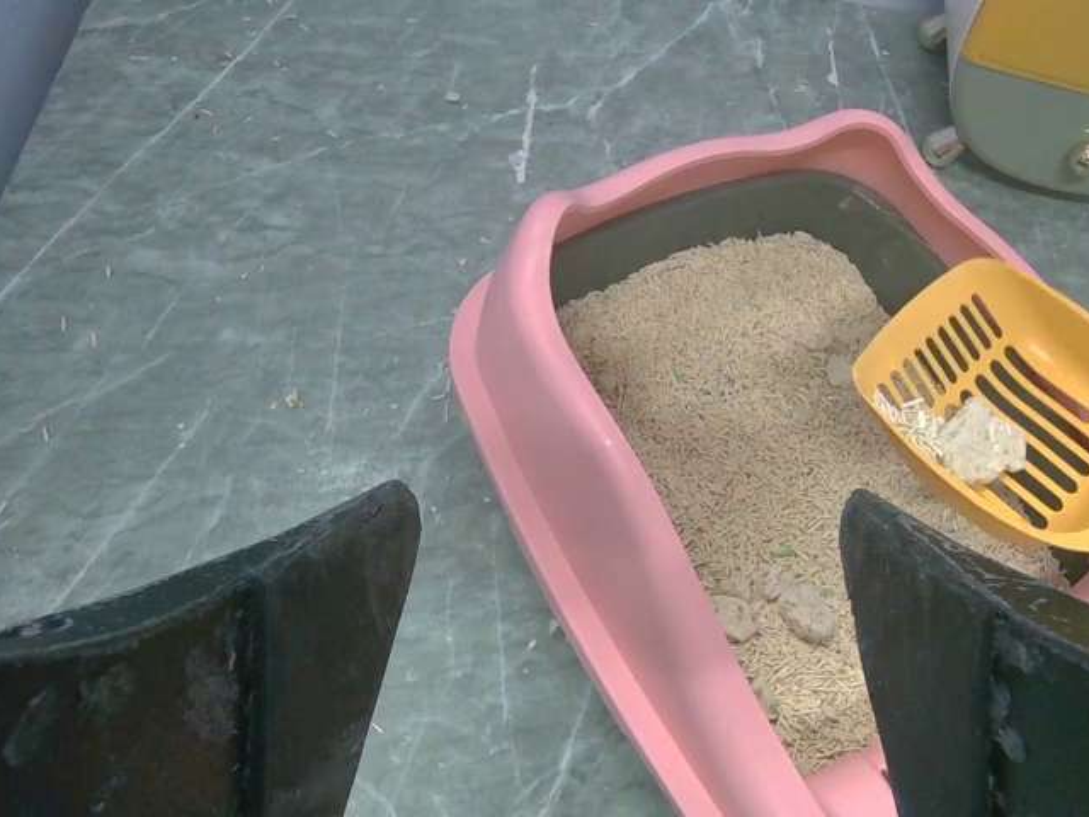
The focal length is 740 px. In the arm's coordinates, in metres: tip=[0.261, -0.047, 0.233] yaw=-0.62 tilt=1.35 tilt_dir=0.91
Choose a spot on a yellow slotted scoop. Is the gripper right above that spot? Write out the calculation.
Yellow slotted scoop: pixel (991, 339)
Going straight down, the gripper lands at: (565, 633)
Error right in the picture ≈ 0.162 m
Error up in the picture ≈ 0.112 m
Picture right, in the arm's axes = (cos(yaw), sin(yaw)) = (cos(-0.62), sin(-0.62)) = (0.814, -0.581)
Picture up, in the arm's axes = (-sin(yaw), cos(yaw)) = (0.581, 0.814)
Move = error right × picture right + error up × picture up = 0.162 × (0.814, -0.581) + 0.112 × (0.581, 0.814) = (0.197, -0.003) m
Target = tip + move = (0.261, -0.047) + (0.197, -0.003) = (0.458, -0.050) m
Distance to move = √(0.197² + (-0.003)²) = 0.197 m
Lined up (within 0.02 m)? 0.197 ≥ 0.02, so no
